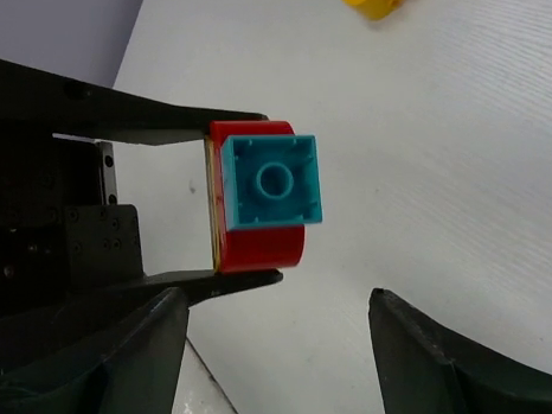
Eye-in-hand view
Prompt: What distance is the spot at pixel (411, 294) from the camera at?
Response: Approximately 34 centimetres.

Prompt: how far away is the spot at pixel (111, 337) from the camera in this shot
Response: The spot at pixel (111, 337) sits about 10 centimetres away.

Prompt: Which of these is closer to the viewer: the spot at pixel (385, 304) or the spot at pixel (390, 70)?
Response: That's the spot at pixel (385, 304).

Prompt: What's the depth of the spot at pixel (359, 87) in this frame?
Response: Looks like 40 centimetres.

